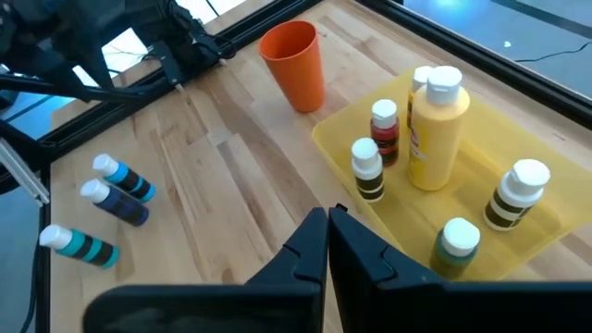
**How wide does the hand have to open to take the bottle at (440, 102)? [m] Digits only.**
0.05

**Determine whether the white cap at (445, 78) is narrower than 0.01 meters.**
No.

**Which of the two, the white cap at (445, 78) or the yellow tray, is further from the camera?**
yellow tray

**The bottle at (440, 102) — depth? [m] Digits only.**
0.26

